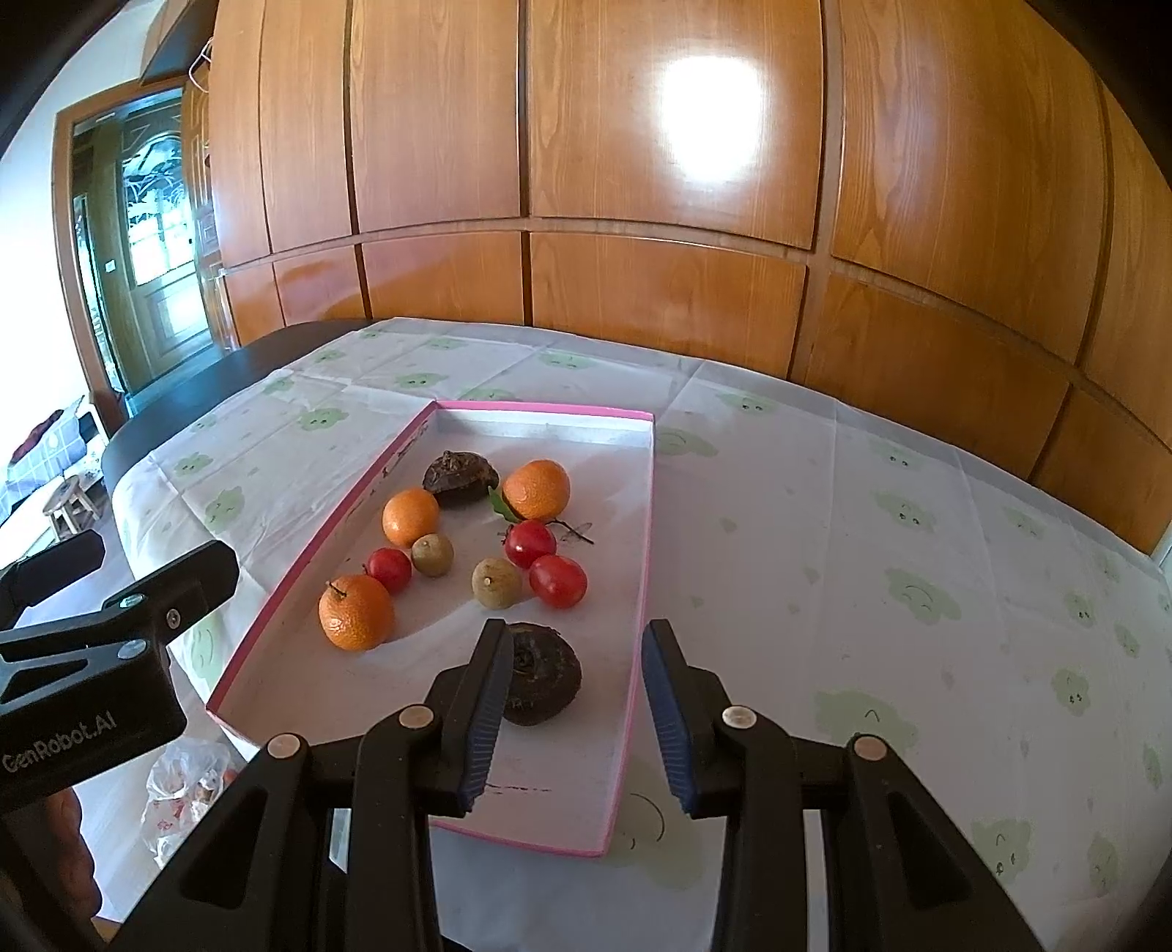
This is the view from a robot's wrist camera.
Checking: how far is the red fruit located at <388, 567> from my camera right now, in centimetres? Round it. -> Roughly 23 cm.
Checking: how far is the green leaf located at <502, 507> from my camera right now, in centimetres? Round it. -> Roughly 28 cm.
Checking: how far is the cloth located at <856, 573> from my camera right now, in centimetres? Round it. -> Roughly 26 cm.
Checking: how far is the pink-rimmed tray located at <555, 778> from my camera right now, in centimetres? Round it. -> Roughly 17 cm.
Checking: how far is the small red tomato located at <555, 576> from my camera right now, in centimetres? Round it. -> Roughly 23 cm.
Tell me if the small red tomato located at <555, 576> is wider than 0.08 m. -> No.
